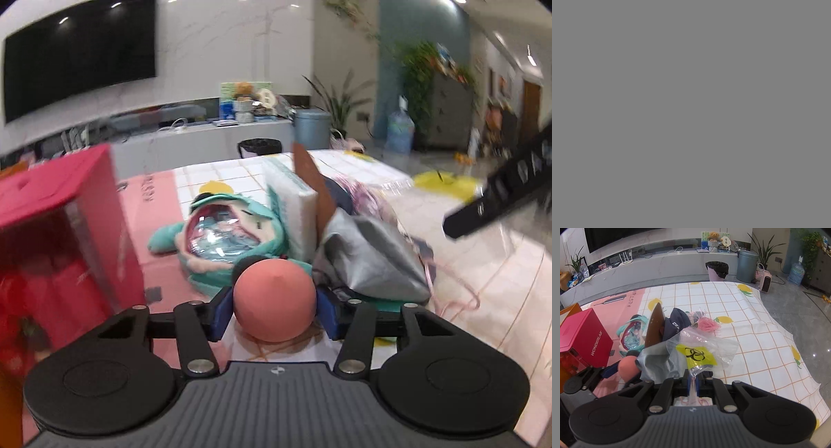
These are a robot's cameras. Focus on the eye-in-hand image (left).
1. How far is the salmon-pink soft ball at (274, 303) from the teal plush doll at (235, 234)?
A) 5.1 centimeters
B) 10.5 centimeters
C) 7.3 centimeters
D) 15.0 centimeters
B
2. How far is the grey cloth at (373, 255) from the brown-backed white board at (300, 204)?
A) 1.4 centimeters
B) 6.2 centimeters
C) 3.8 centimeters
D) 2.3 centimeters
B
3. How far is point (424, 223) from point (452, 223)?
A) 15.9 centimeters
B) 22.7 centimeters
A
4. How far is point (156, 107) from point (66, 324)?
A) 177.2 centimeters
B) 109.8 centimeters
A
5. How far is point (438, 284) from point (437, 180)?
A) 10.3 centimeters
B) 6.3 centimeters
A
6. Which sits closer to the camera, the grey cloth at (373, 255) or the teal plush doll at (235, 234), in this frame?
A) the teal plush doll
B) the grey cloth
B
